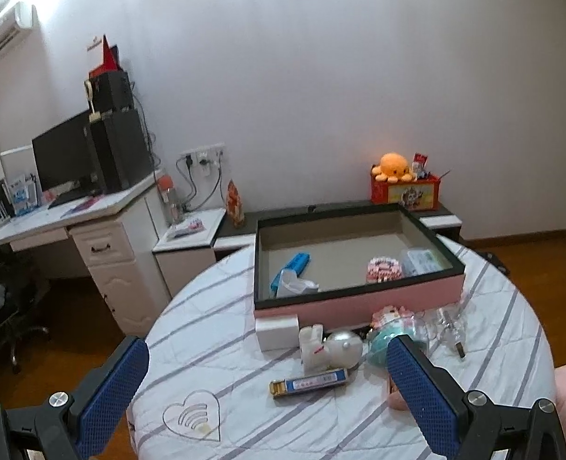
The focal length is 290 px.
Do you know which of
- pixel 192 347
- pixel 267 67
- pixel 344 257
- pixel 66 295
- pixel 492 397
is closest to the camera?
pixel 492 397

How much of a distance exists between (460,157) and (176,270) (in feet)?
5.393

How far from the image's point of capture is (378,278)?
15.04 inches

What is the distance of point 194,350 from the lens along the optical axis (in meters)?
0.320

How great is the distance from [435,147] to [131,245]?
62.10 inches

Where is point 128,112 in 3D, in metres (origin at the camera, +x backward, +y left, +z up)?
(-1.162, 0.728, 0.584)

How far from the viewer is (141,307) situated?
1.204 m

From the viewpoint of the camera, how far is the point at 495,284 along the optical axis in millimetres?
345

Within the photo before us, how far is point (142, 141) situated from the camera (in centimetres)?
128.7

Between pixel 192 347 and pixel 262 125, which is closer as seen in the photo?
pixel 192 347

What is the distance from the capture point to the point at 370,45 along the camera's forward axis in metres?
1.170

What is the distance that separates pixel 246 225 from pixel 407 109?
1032 mm

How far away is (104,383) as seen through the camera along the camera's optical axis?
0.218 feet

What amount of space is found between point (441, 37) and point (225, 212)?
1557mm

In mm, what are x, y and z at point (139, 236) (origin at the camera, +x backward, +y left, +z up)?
(-1143, 622, -21)

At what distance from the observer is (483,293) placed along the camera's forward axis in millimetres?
335

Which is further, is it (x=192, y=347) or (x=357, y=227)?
(x=357, y=227)

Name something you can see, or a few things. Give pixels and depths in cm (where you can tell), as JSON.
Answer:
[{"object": "white box", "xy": [276, 332], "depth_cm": 30.5}, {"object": "blue-and-gold flat case", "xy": [309, 382], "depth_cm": 25.0}, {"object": "silver ball", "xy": [342, 343], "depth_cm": 26.6}, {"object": "pink block toy", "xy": [385, 270], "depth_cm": 38.5}, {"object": "clear packet", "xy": [424, 261]}]
